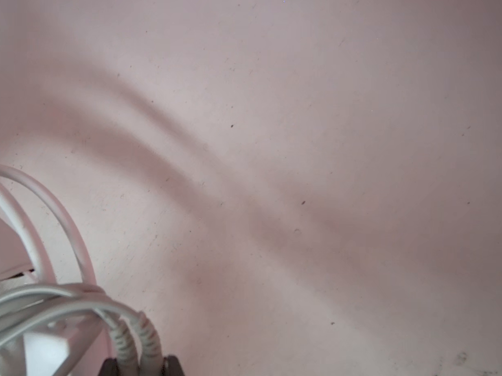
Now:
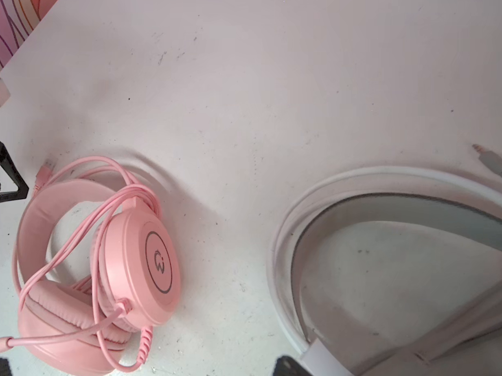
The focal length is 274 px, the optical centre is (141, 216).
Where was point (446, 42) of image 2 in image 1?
[252, 13]
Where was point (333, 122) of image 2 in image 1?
[106, 124]
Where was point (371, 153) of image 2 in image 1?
[137, 176]
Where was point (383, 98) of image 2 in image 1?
[166, 93]
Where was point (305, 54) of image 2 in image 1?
[92, 3]
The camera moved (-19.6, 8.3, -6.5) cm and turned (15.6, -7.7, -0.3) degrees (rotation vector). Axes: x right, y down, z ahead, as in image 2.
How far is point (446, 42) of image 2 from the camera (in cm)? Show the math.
Match in image 1: (252, 13)
Lens distortion: small, but non-square pixels can throw off triangulation
Depth ≈ 26.8 cm
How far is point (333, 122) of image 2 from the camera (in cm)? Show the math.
Match in image 1: (106, 124)
Lens distortion: small, but non-square pixels can throw off triangulation
Depth ≈ 28.2 cm
